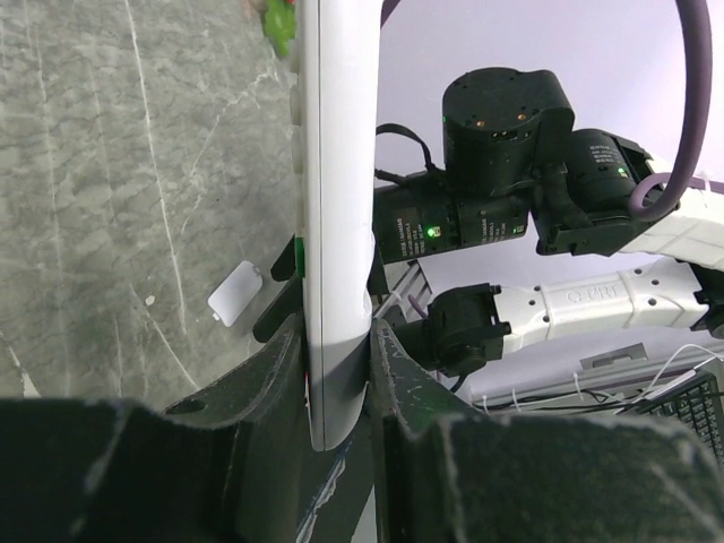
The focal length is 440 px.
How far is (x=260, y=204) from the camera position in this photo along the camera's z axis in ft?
1.411

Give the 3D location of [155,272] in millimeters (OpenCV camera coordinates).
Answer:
(-136, -2, 293)

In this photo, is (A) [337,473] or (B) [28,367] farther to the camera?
(A) [337,473]

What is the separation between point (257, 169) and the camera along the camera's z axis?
445 mm

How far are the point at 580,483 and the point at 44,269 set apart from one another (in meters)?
0.271

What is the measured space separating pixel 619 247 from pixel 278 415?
29.9 cm

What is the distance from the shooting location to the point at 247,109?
1.529ft

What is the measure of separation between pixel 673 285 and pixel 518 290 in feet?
0.478

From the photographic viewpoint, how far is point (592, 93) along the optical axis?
636 millimetres

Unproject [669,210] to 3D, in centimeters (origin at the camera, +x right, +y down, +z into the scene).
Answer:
(19.0, -3.9, 27.0)

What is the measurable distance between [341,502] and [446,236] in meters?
0.243

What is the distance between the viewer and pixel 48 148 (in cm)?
25.5

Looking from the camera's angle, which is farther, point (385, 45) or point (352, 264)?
point (385, 45)

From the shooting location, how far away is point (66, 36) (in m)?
0.292

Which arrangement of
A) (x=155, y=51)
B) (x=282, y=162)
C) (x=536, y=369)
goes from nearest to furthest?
1. (x=155, y=51)
2. (x=282, y=162)
3. (x=536, y=369)

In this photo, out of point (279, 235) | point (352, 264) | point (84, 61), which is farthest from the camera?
point (279, 235)

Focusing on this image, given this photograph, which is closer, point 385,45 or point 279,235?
point 279,235

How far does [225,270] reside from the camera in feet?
1.161

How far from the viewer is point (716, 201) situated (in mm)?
325

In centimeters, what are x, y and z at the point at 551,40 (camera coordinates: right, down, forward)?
(27.6, -33.8, 63.3)

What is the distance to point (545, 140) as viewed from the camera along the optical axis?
256 mm

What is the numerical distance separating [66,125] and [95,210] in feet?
0.187
